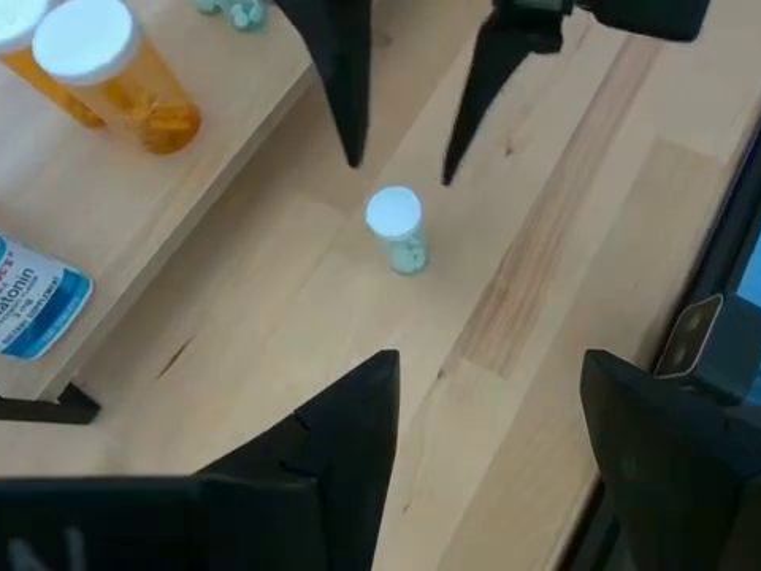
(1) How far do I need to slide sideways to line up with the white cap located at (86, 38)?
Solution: 16.8 centimeters to the left
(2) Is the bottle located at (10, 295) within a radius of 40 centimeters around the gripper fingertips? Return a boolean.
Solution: True
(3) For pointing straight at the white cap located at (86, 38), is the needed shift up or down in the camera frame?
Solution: Up
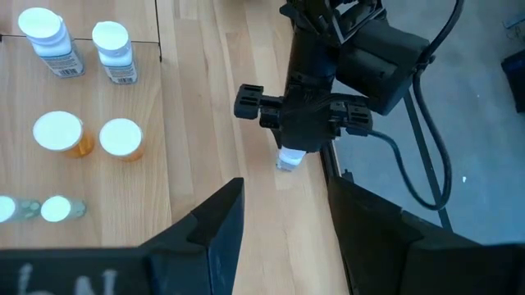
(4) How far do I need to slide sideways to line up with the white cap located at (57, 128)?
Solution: 23.5 centimeters to the left
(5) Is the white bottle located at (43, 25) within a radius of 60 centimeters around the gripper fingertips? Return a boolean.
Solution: True
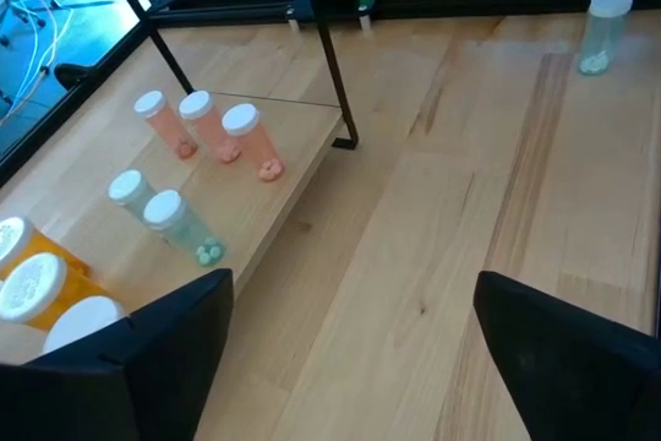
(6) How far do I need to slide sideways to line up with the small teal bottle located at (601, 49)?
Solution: 22.6 centimeters to the right
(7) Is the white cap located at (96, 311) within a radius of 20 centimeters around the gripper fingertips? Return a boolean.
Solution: True
